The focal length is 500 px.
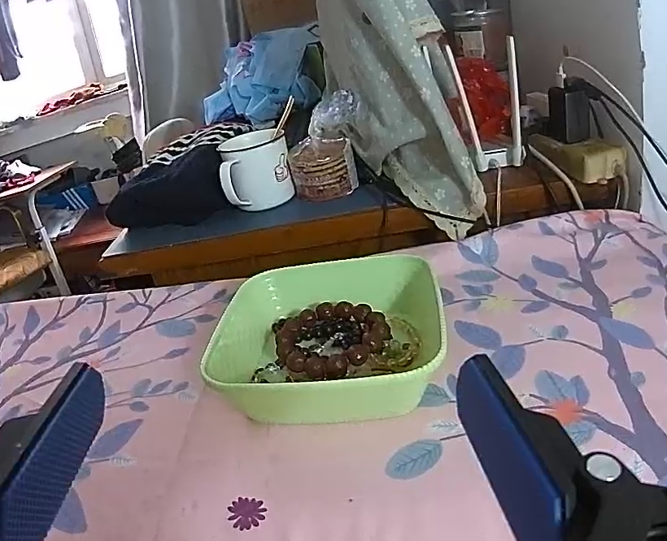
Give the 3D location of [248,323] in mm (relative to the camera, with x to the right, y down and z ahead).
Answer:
(-74, 47, 434)

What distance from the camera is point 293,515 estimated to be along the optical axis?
0.282 m

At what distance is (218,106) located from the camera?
3.865 ft

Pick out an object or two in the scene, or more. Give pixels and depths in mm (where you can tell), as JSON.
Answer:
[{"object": "white enamel mug", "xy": [254, 170], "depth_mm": 597}, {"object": "brown wooden bead bracelet", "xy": [315, 324]}, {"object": "light green square tray", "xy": [241, 332], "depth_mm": 417}]

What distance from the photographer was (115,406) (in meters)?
0.396

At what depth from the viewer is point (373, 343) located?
385 millimetres

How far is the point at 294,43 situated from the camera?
1.082m

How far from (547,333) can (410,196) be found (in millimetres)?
240

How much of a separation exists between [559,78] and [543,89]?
209mm

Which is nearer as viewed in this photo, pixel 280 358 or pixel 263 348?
pixel 280 358

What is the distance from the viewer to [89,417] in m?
0.104

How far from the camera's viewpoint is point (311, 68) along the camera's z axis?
1058mm

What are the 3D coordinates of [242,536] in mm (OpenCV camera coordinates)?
(-51, 164, 271)

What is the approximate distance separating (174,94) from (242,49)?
53.3cm

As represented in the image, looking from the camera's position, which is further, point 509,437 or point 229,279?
point 229,279

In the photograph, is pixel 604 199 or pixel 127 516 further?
pixel 604 199

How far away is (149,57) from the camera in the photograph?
5.128 ft

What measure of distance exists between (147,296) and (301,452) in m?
0.321
